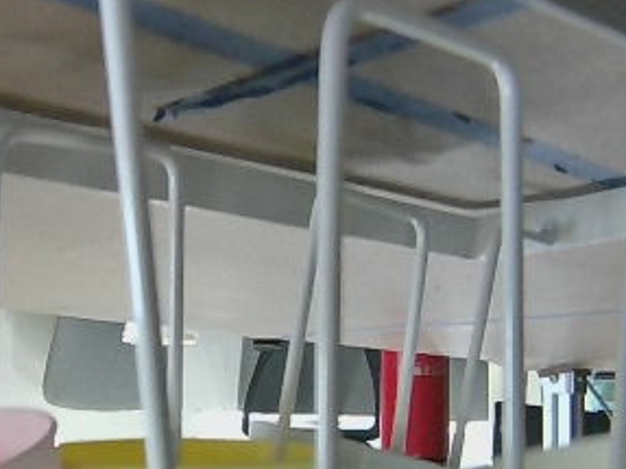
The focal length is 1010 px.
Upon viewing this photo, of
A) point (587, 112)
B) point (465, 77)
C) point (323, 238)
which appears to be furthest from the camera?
point (587, 112)

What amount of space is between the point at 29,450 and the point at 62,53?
7.5 cm

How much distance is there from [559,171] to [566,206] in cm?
3.7

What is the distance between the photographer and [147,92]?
214 mm

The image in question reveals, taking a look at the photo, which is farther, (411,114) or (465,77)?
(411,114)

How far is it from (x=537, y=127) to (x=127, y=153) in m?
0.143

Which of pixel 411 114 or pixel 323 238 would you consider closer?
pixel 323 238

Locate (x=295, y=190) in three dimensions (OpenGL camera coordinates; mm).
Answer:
(-5, 12, -281)

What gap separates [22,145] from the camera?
8.92 inches

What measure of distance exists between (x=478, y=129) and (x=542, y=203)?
0.082 meters

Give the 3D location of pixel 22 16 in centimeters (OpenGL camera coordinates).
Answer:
(-4.9, 3.7, -17.3)

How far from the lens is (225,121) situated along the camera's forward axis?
23.4 centimetres

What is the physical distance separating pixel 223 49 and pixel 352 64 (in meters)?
0.026

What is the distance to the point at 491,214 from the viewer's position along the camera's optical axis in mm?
330

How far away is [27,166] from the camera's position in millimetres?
227

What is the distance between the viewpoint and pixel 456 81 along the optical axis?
21.1 cm

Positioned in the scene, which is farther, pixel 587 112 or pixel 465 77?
pixel 587 112

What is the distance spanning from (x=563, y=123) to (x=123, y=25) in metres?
0.141

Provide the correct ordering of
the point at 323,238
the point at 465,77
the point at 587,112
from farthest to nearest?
1. the point at 587,112
2. the point at 465,77
3. the point at 323,238

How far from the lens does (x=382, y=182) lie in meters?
0.293

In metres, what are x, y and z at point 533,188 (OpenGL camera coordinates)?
(0.062, 0.012, -0.301)

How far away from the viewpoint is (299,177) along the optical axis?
283 mm

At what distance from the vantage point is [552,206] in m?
0.317
